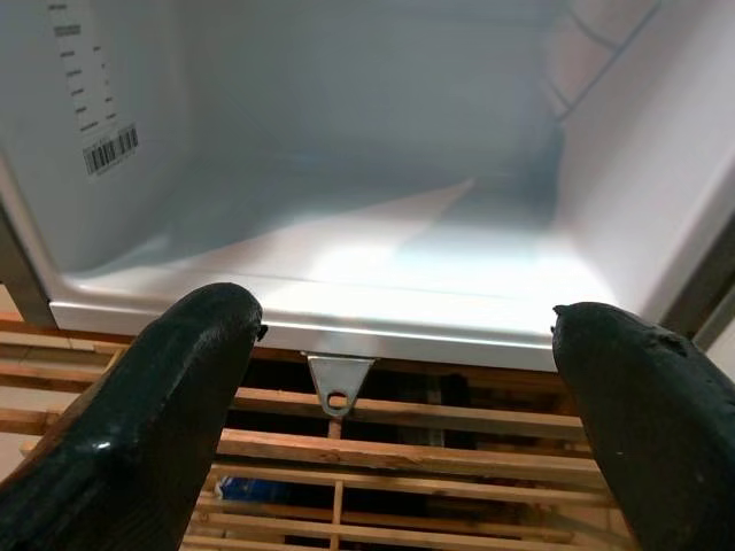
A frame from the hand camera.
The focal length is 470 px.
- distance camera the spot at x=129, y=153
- About 0.33 m.
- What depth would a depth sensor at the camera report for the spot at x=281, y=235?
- About 0.33 m.
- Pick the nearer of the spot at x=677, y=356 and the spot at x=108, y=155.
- The spot at x=677, y=356.
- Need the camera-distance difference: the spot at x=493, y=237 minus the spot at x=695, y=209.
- About 0.14 m.
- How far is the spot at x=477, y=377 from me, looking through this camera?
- About 0.30 m.
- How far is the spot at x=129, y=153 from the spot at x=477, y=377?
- About 0.29 m.
